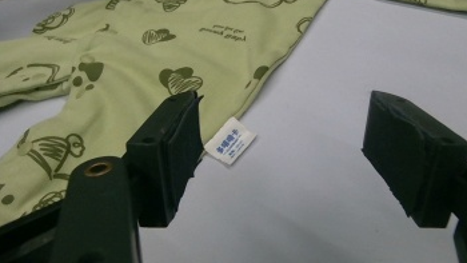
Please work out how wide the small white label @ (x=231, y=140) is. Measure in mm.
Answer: roughly 25mm
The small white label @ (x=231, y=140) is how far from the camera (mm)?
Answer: roughly 167mm
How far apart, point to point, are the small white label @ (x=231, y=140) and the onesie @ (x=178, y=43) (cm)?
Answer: roughly 12cm
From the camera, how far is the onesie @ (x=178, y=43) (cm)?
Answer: roughly 25cm
